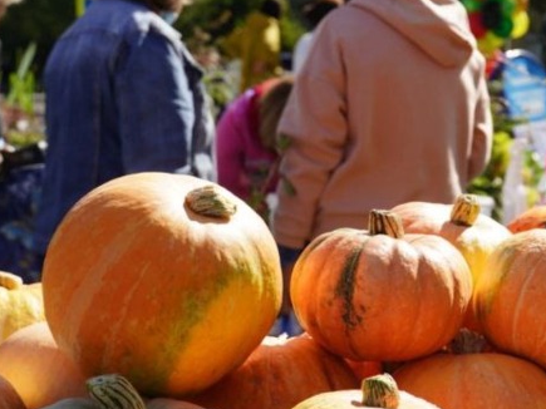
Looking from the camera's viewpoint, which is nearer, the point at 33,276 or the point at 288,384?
the point at 288,384

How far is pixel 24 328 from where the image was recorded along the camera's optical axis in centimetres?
206

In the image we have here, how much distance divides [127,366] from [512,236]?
67 cm

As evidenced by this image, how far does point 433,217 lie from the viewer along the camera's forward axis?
2.14 metres

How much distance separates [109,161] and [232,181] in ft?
5.16

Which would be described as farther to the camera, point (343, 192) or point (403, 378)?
point (343, 192)

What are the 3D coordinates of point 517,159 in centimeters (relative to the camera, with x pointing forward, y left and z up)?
(441, -94, 17)

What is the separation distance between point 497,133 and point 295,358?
3.55m

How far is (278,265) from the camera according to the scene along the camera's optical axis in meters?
1.83

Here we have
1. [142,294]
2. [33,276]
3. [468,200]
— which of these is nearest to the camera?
[142,294]

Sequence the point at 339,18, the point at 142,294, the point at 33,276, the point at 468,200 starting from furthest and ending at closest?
the point at 33,276 > the point at 339,18 > the point at 468,200 > the point at 142,294

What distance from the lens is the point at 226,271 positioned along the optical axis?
1741 mm

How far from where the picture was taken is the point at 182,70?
338 centimetres

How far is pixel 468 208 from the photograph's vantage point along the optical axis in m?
2.07

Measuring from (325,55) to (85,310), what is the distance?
1782 millimetres

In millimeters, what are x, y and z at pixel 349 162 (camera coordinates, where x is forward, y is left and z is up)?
(3409, -225, 123)

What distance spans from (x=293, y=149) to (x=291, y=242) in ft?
0.91

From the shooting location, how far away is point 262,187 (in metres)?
4.40

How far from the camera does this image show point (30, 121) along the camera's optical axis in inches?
286

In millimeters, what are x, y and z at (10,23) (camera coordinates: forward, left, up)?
(41945, 8935, 6264)

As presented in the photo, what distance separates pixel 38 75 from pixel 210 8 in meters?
5.56

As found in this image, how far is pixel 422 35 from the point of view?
3373mm

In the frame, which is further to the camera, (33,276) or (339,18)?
(33,276)
